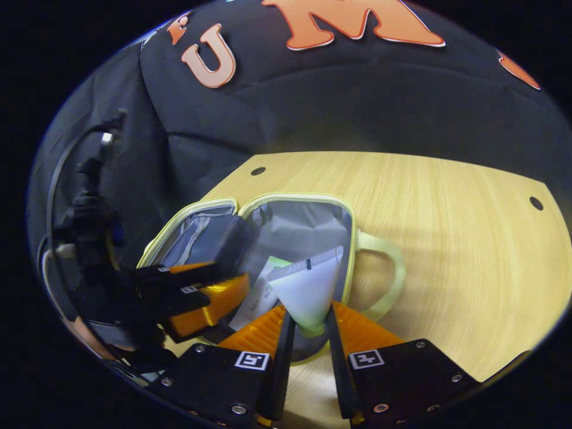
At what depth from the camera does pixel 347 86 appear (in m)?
0.34

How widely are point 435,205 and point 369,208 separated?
143 millimetres

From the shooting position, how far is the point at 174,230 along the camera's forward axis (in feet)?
1.40

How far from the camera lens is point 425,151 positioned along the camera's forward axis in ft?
1.22

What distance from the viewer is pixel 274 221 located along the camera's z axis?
379 millimetres

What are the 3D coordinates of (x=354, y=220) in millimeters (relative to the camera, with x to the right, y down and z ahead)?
(95, 10, 255)

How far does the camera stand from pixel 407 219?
297mm

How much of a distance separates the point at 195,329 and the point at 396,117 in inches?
22.03

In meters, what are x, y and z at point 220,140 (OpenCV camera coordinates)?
(-0.285, -0.351, 0.727)

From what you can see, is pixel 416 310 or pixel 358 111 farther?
pixel 358 111

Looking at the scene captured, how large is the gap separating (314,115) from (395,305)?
20.56 inches

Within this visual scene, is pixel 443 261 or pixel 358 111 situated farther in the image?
pixel 358 111

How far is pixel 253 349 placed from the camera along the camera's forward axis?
0.240 ft

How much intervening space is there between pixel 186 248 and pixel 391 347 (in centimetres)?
45.3

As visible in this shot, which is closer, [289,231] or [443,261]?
[443,261]

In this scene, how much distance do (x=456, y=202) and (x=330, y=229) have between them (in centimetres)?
27.7

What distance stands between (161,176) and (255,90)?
0.59 metres

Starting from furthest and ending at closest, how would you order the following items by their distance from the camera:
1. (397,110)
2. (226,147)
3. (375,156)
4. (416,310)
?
1. (226,147)
2. (375,156)
3. (397,110)
4. (416,310)

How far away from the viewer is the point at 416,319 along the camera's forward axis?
17.2 centimetres

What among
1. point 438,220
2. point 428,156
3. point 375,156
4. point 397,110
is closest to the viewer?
point 438,220

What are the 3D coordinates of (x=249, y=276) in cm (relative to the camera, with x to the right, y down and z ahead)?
(-6.0, 11.4, 29.4)

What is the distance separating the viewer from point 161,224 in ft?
2.57

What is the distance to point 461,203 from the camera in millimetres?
269
